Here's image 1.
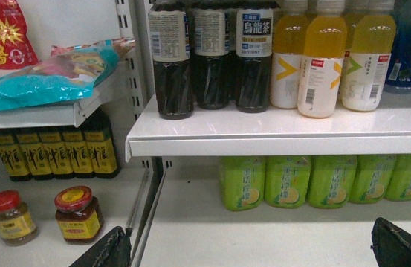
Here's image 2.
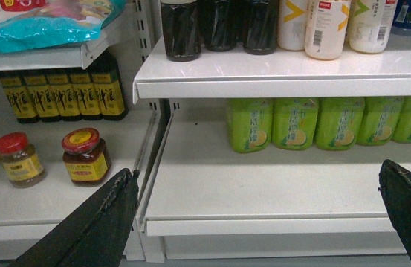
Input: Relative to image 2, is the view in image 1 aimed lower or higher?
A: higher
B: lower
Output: A
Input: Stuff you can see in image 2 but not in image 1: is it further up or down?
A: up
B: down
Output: B
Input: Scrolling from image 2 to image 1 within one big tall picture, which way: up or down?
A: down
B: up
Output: B
